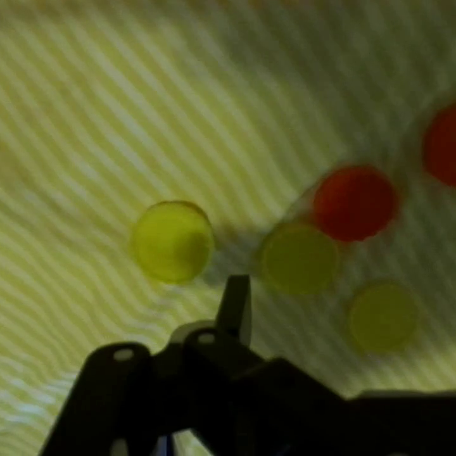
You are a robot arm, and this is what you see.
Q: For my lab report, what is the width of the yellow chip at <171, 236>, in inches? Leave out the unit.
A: 1.3
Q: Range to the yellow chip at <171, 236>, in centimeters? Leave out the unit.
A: 18.1
